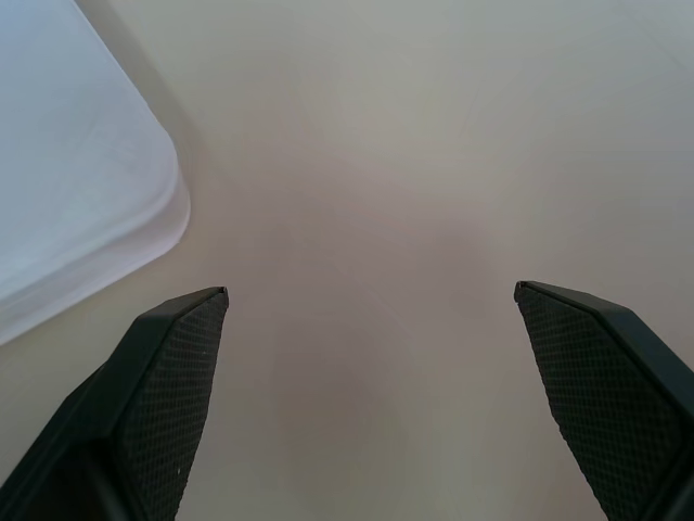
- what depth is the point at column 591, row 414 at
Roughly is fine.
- approximately 7 centimeters
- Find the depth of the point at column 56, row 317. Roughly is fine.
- approximately 11 centimeters
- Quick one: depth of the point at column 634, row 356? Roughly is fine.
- approximately 6 centimeters
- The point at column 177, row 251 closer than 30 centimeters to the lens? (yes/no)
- yes
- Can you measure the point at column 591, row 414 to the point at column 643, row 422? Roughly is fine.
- approximately 1 centimeter
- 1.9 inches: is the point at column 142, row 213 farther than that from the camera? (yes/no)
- yes
